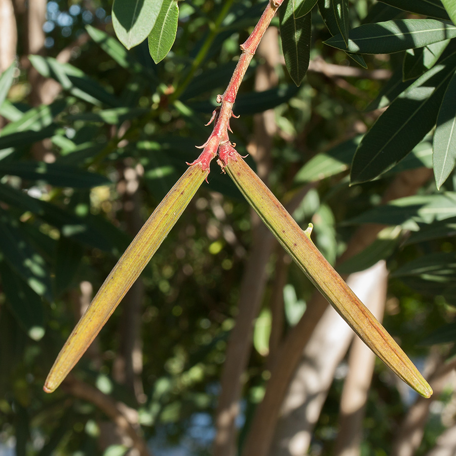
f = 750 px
1. The sunlit leaf at (262,332) less wide than 3 cm? Return a boolean.
true
2. Which one's nearer, the long slender seed pod at (320,270) or the green leaf at (74,80)?
The long slender seed pod.
3. Guess how far the sunlit leaf at (262,332) is from the lens. Give it in centimeters. No need to be exact.
Close to 76 cm.
4. How wide is the long slender seed pod at (320,270), for grasping purposes (centimeters)? No need to be exact.
About 1 cm.
5. How wide is the green leaf at (74,80), so I know how far to open the claw (centimeters)? No need to be exact.
Just about 2 cm.
6. The long slender seed pod at (320,270): how long (centimeters)? No need to be exact.
Maybe 13 cm.
